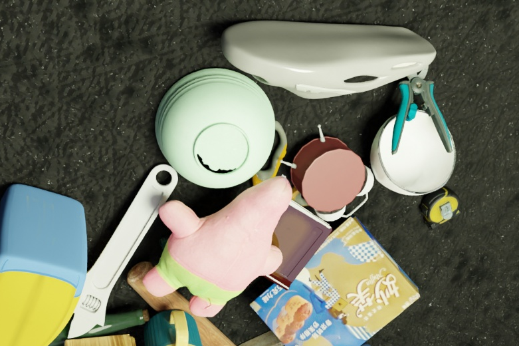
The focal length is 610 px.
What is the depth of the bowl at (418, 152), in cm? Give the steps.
Opposite edges: (369, 156), (456, 155)
True size ≈ 11.9 cm
Apparent size = √((456 - 369)² + (156 - 155)²) = 87 px
Depth = focal length × true size / apparent size = 610 × 11.9 / 87 = 83.4 cm
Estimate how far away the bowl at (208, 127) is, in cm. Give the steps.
Opposite edges: (154, 127), (275, 127)
True size ≈ 14.7 cm
Apparent size = 275 - 154 = 121 px
Depth = focal length × true size / apparent size = 610 × 14.7 / 121 = 74.1 cm
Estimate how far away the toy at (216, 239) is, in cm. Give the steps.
Opposite edges: (153, 267), (279, 267)
True size ≈ 16.3 cm
Apparent size = 279 - 153 = 126 px
Depth = focal length × true size / apparent size = 610 × 16.3 / 126 = 78.9 cm
